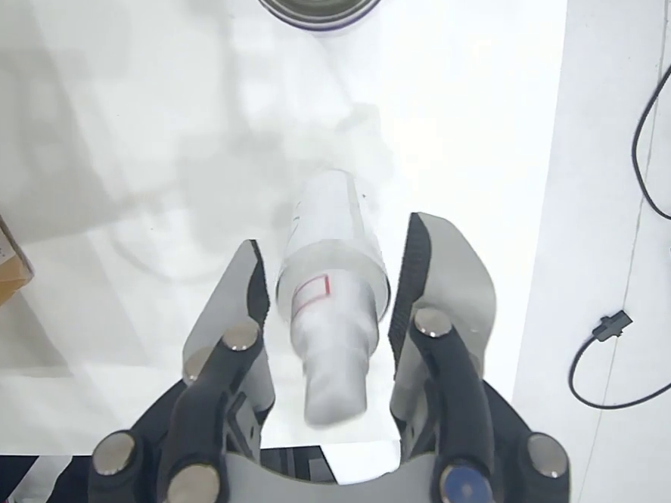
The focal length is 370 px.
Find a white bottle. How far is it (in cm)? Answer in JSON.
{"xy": [332, 284], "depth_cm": 10.4}
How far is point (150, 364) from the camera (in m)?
0.287
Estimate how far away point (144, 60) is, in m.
0.185
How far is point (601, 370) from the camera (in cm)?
104.6
